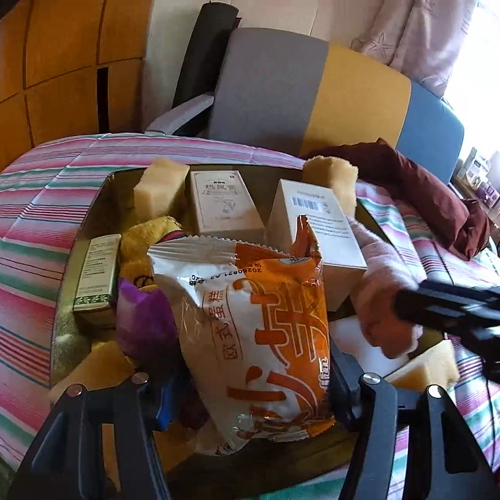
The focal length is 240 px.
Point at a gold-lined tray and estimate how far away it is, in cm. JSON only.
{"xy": [79, 246], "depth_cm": 14.8}
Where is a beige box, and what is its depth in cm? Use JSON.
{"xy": [225, 204], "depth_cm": 18.6}
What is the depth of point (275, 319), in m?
0.080
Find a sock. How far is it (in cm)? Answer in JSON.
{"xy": [382, 284], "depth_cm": 14.0}
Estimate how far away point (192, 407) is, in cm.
9.4
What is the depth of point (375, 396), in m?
0.063
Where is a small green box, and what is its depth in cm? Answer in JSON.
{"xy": [96, 274], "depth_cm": 14.4}
